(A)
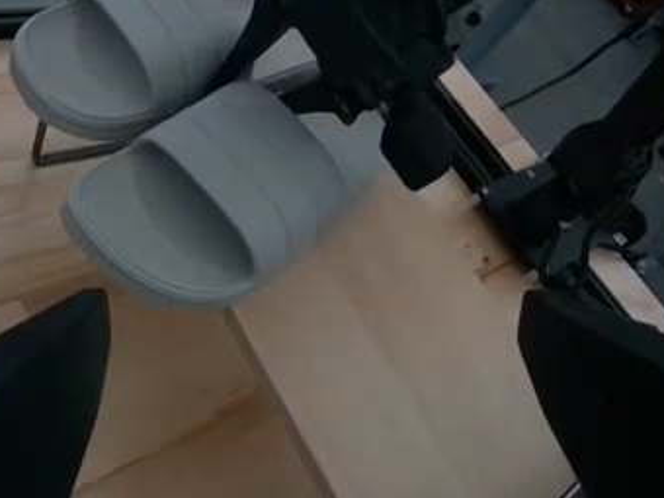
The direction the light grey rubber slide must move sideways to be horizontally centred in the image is right.
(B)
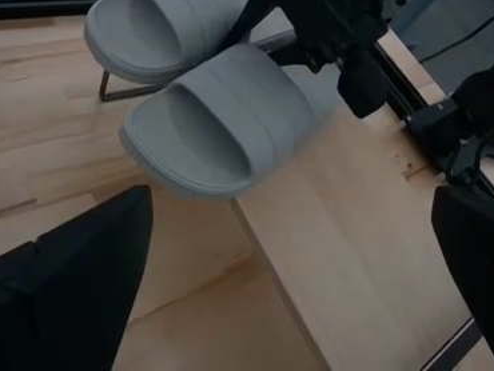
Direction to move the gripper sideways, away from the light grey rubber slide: right.
